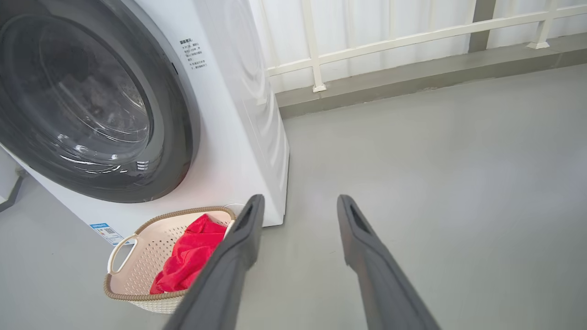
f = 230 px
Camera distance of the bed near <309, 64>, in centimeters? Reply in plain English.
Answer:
No bed in view, so I can't say.
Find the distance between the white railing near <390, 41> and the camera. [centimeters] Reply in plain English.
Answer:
Approximately 114.6 cm.
